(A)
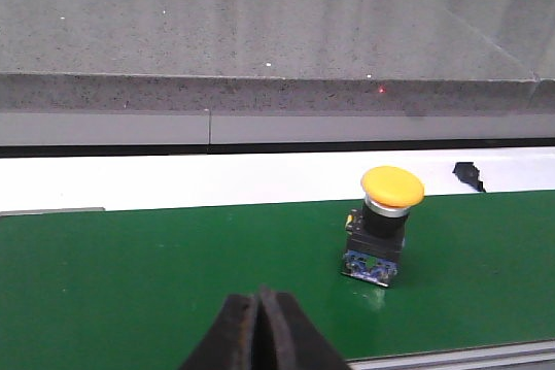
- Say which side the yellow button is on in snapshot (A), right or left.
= right
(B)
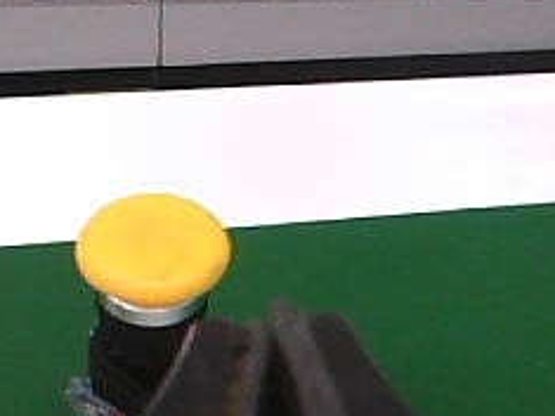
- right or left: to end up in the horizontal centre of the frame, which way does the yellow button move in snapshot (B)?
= right
